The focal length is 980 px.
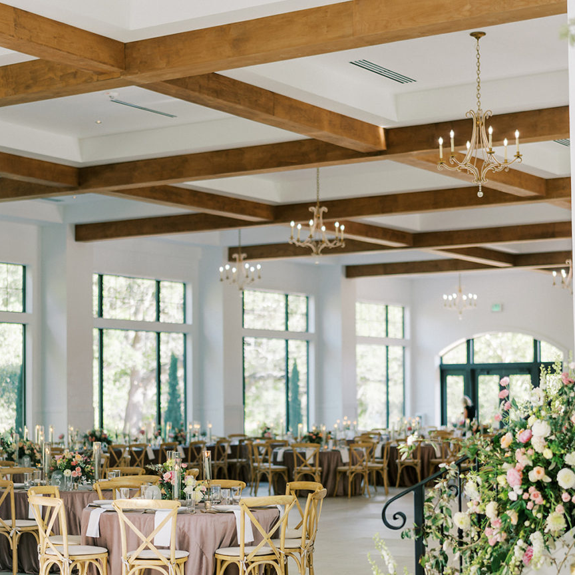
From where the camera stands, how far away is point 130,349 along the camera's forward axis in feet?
57.2

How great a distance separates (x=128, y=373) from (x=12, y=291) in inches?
112

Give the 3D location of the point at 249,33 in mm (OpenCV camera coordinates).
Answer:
(-241, -1598, 6157)

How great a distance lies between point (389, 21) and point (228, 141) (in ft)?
14.0

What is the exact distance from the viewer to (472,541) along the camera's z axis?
498 centimetres

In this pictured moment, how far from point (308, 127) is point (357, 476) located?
840cm

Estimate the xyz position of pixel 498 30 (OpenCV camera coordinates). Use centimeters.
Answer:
(156, -190, 723)

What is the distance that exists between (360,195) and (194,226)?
2.94m

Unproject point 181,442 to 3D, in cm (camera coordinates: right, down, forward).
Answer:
(-166, 243, 1530)

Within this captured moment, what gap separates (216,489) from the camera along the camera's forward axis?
25.8 ft

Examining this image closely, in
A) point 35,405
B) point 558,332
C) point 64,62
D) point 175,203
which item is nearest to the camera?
point 64,62

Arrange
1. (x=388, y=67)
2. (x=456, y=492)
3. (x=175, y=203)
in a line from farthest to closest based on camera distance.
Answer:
(x=175, y=203)
(x=388, y=67)
(x=456, y=492)

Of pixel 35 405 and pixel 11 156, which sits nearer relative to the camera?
pixel 11 156

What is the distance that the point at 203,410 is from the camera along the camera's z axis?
18218 mm

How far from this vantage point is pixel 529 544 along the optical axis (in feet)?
15.1

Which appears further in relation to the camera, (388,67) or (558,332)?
(558,332)

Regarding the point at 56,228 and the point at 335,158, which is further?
the point at 56,228

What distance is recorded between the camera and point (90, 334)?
15.7 m

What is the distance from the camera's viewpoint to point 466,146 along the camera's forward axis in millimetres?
9090

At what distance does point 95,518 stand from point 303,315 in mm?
13984

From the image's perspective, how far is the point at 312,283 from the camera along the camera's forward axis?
2131 centimetres

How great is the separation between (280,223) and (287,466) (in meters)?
3.87

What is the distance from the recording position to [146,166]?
35.2ft
